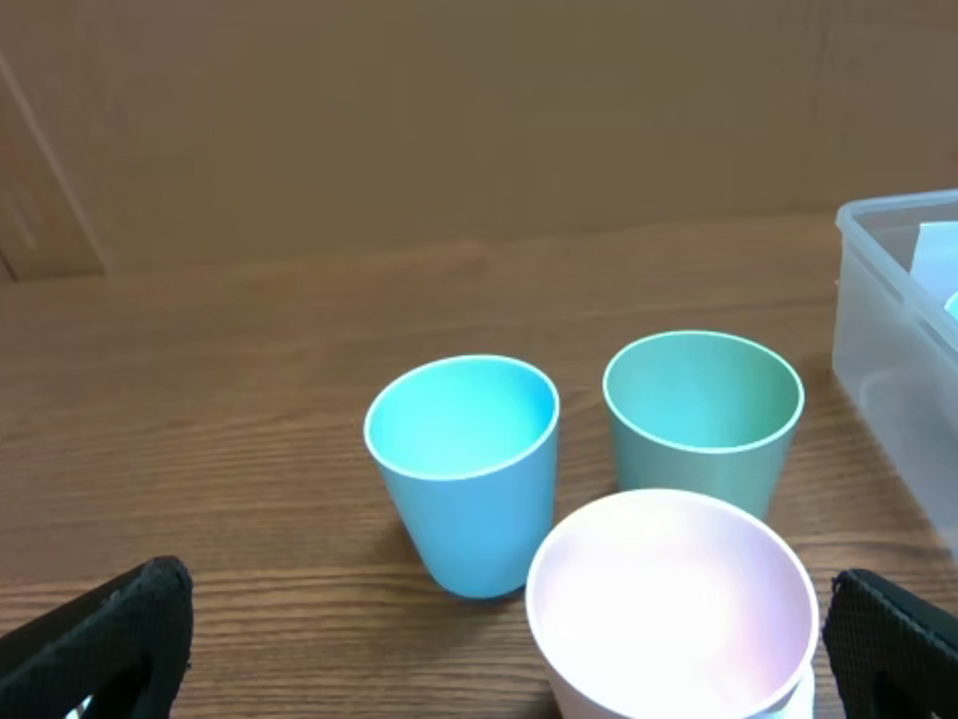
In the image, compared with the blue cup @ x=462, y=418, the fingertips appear lower.
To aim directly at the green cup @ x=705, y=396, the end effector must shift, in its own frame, down.
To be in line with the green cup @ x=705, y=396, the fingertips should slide 8.6 centimeters right.
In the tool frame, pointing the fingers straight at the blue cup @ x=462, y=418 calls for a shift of 2.4 centimeters left and 7.8 centimeters down.
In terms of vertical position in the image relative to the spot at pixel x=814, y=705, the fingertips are further up.
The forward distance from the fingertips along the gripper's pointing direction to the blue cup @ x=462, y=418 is 17.8 centimeters.
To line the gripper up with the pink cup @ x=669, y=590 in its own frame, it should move 5.3 centimeters right and 9.4 centimeters down.
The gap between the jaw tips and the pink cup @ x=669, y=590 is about 14.2 centimeters.
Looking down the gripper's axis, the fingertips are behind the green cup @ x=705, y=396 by 18.7 centimeters.
